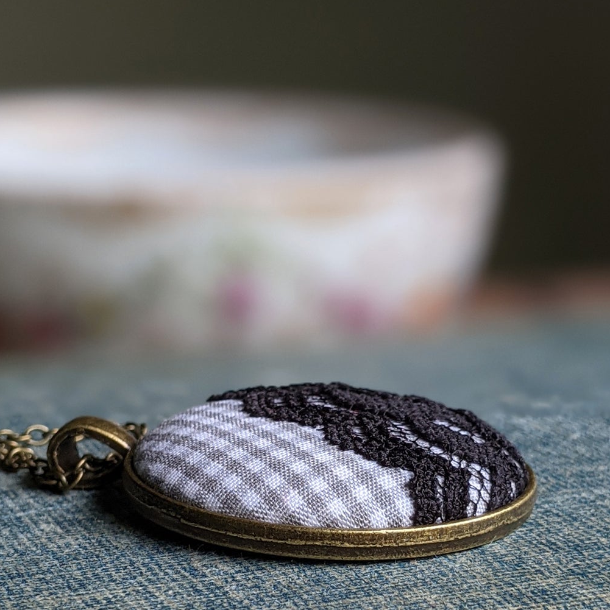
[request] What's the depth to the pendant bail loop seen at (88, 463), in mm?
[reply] 188 mm.
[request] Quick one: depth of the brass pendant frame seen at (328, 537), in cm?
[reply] It's roughly 16.7 cm from the lens.
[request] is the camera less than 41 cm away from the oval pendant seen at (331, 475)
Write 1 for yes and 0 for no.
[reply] 1
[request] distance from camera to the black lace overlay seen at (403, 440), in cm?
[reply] 17.4 cm, roughly.
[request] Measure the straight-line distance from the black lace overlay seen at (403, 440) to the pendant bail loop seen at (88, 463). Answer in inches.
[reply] Looks like 1.4 in.
